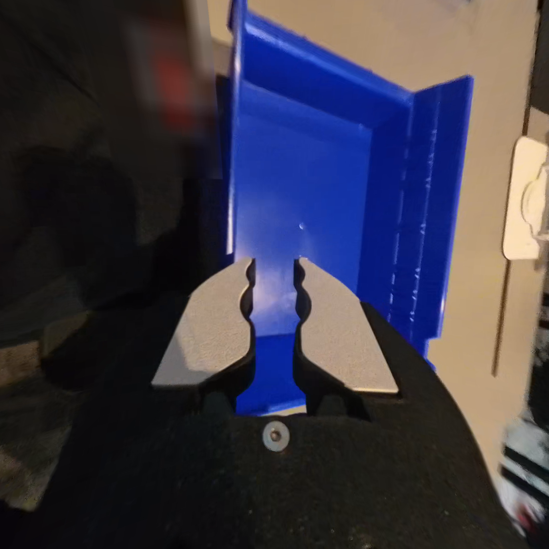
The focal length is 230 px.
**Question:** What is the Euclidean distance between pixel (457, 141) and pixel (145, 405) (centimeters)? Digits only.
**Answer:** 29.9

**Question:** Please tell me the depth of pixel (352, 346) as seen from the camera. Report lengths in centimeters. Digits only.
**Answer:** 7.3

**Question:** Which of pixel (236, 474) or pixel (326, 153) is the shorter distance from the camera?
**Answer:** pixel (236, 474)

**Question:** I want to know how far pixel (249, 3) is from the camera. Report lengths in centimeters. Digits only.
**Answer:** 22.1

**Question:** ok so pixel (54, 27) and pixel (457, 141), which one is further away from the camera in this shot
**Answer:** pixel (457, 141)

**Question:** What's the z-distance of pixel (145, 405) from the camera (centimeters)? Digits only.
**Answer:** 5.7

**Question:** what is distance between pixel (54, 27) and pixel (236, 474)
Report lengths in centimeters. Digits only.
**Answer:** 29.0

